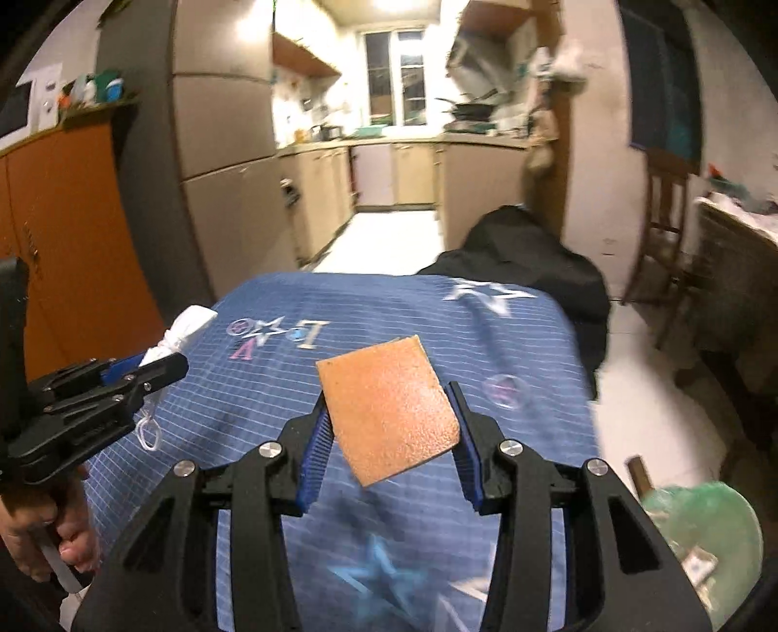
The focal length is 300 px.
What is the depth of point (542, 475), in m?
0.061
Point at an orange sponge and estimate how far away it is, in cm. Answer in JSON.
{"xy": [393, 417], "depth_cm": 9.4}
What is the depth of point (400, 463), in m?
0.086
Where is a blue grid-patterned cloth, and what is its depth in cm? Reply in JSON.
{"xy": [398, 553], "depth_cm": 17.0}
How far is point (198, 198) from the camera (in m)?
0.702
